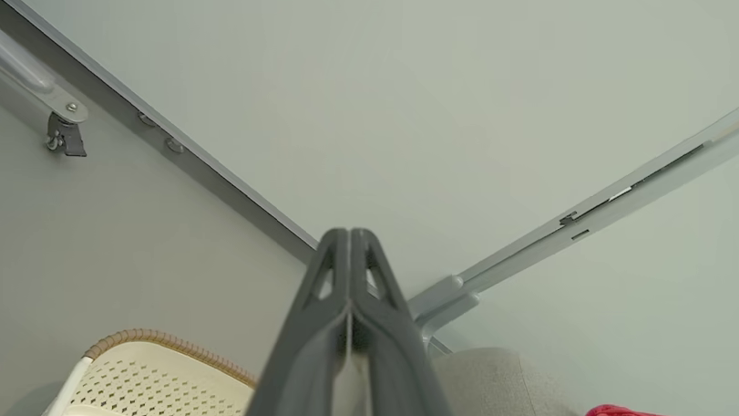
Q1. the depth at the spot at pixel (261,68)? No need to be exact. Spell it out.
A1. seventy centimetres

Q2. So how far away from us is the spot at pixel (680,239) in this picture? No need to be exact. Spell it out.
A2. ninety-one centimetres

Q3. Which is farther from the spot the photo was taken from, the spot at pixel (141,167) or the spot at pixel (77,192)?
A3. the spot at pixel (141,167)

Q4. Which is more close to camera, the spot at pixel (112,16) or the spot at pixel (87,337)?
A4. the spot at pixel (87,337)

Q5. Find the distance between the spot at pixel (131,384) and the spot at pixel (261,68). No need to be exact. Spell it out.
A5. forty-eight centimetres

